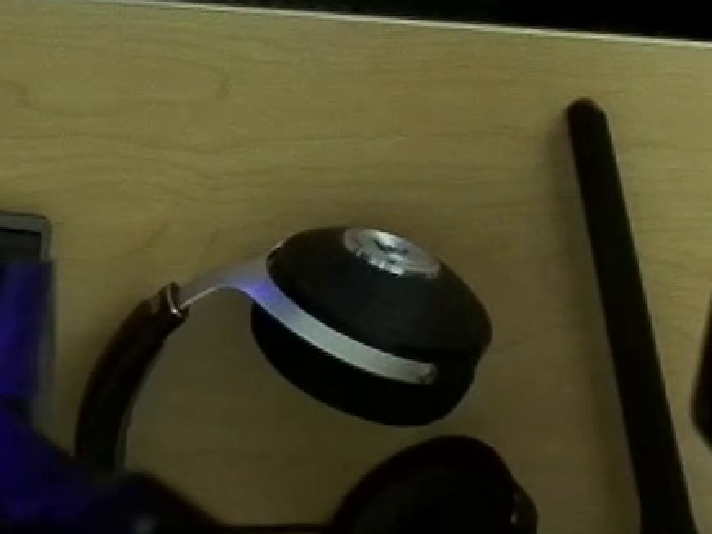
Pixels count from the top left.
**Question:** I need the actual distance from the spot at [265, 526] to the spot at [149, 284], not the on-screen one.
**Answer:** 5.7 inches

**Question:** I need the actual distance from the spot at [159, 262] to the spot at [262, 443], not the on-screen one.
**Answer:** 4.4 inches

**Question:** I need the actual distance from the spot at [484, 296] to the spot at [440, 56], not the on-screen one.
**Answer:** 5.0 inches

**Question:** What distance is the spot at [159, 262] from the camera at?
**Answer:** 22.6 inches

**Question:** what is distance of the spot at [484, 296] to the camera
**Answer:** 25.0 inches

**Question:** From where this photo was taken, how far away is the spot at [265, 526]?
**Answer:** 24.6 inches

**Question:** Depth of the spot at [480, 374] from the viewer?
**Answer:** 25.4 inches

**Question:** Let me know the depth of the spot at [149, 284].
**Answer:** 22.6 inches

